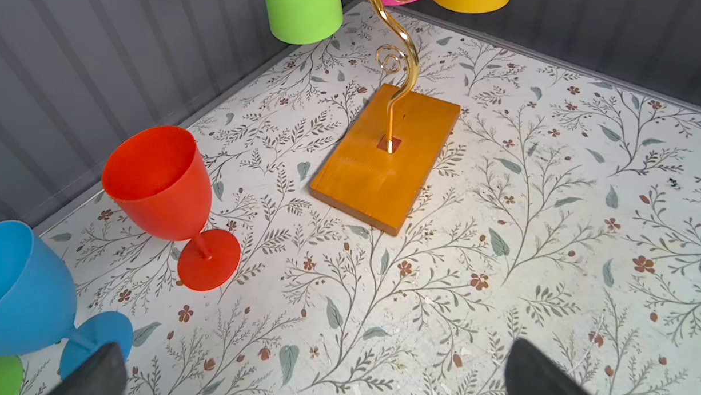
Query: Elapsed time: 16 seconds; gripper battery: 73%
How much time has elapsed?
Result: 16 seconds
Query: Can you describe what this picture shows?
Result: Colorful plastic goblets and a wooden base with a curved gold metal stem stand on a white surface with a leafy floral pattern, with dark ridged walls behind.
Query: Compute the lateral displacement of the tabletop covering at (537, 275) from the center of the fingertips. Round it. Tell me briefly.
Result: 0.23 m to the right, approximately.
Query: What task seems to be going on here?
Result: The gripper may be about to handle the cups or the gold stand, but no object is being held yet.
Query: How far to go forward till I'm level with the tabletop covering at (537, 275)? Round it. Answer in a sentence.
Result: That'd be 0.23 m.
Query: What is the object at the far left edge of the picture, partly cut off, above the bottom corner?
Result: A blue plastic goblet
